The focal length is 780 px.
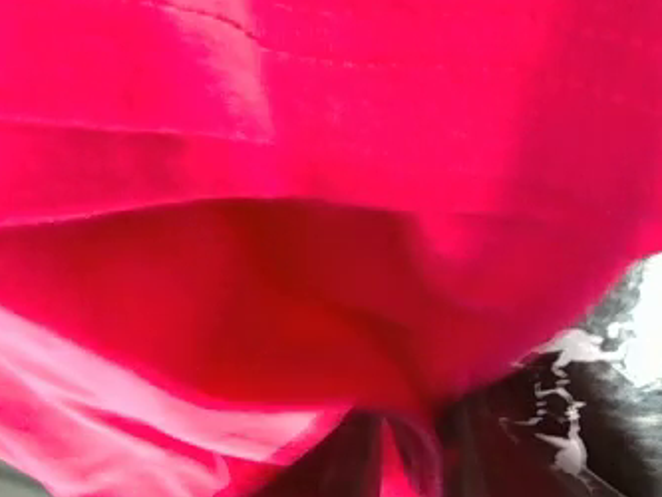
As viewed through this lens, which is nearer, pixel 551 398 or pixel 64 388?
pixel 551 398

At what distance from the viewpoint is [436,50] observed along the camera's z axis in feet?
0.310

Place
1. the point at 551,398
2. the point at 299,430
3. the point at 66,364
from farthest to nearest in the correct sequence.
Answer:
the point at 66,364 → the point at 299,430 → the point at 551,398

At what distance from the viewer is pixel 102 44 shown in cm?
10.6

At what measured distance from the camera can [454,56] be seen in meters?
0.094

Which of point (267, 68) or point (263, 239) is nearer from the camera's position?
point (267, 68)

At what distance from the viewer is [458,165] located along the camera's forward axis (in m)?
0.103

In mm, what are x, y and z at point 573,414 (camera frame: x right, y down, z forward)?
(47, 32, 147)

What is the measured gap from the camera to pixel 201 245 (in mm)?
127

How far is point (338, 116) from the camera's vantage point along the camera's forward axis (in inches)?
4.13

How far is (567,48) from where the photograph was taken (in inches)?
3.46

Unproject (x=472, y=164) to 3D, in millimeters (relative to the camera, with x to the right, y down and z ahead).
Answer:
(19, -11, 102)

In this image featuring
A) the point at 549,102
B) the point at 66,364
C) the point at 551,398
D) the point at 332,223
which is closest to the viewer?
the point at 549,102

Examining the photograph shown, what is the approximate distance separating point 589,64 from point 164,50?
54 mm

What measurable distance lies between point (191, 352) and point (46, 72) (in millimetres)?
48

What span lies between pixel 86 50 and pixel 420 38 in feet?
0.145

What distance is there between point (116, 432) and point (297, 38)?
0.531 feet

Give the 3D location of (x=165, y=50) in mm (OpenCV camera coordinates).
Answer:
(-21, -25, 105)

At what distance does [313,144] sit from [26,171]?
4.2cm

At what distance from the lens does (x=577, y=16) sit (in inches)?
3.35

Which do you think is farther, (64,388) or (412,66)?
(64,388)

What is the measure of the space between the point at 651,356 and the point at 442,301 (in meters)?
0.038

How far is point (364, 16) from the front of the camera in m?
0.095
